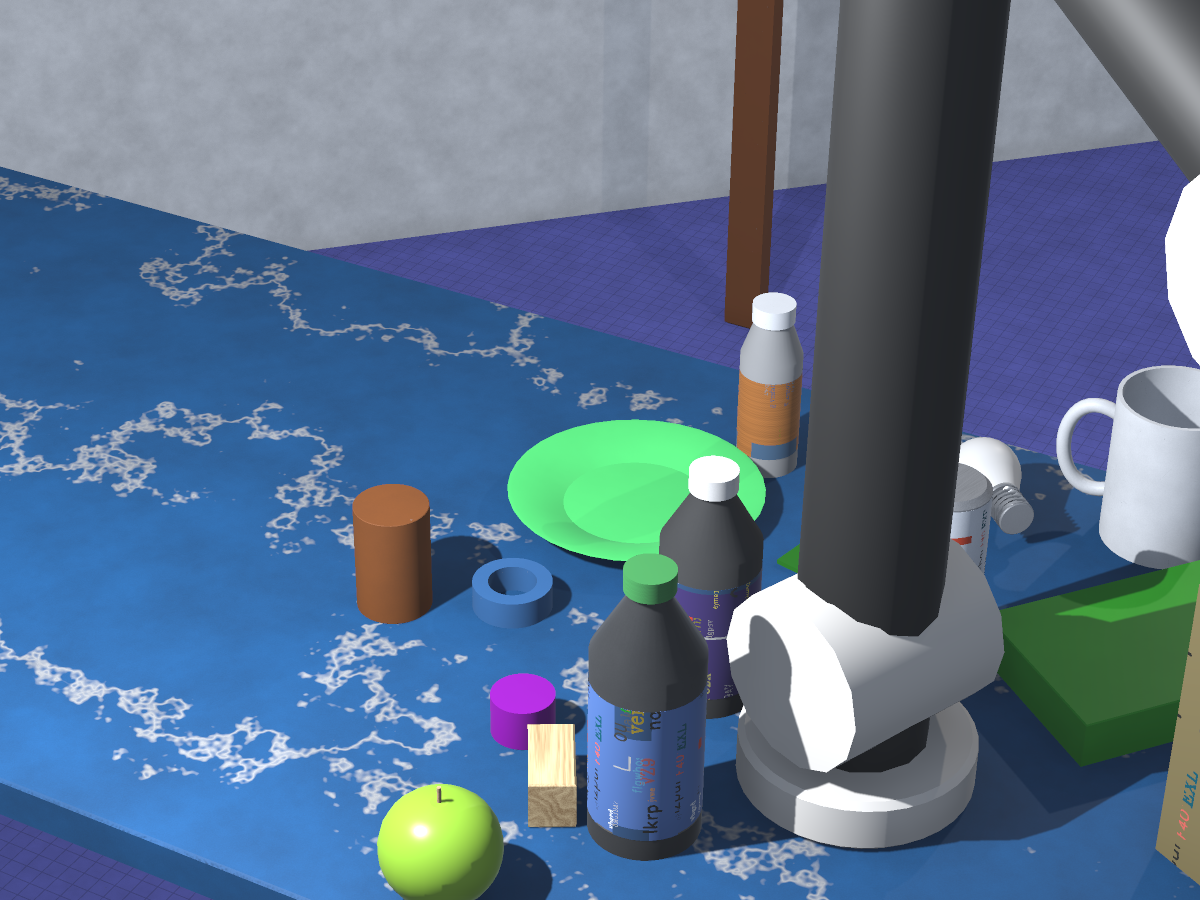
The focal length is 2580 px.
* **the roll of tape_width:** 5 cm
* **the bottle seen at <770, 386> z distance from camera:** 177 cm
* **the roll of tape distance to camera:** 165 cm
